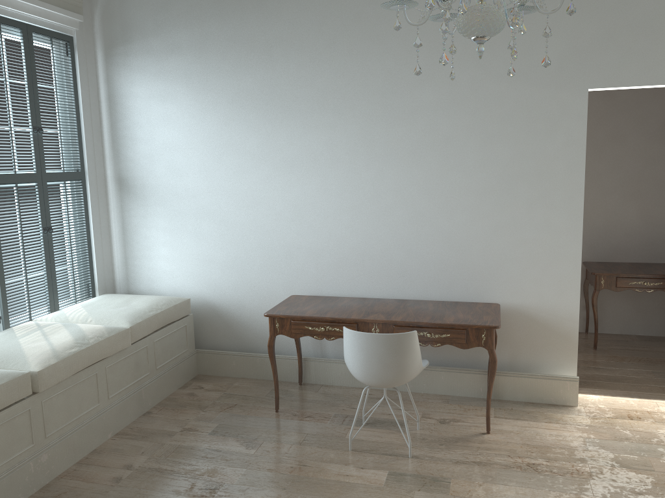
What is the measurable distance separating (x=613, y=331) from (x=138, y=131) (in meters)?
4.41

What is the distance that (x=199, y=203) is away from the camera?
4333 mm

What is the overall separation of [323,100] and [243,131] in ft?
2.10

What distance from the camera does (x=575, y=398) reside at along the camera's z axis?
3.71 meters

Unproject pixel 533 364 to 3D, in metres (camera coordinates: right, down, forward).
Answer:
(1.34, 0.77, 3.84)

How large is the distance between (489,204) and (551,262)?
540 mm

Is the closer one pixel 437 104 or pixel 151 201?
pixel 437 104

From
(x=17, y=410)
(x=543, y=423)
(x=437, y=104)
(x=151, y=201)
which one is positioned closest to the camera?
(x=17, y=410)

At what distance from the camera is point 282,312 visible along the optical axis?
3642mm

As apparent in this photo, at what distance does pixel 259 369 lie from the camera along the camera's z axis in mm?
4306

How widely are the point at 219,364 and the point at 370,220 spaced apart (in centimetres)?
161

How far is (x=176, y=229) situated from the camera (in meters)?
4.42

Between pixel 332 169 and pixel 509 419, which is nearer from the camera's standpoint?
pixel 509 419

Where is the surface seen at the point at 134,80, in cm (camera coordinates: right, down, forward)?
(-149, -127, 433)

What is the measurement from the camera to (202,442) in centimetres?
335

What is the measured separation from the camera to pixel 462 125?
12.3 ft

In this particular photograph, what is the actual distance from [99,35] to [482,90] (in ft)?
9.40

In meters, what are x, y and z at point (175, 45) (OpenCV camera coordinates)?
(-1.15, -1.48, 4.19)

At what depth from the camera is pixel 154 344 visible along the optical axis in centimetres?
388

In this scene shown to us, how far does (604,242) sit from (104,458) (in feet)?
14.2

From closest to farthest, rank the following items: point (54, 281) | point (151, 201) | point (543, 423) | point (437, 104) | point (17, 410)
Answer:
1. point (17, 410)
2. point (543, 423)
3. point (437, 104)
4. point (54, 281)
5. point (151, 201)

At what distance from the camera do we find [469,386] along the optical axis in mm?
3888
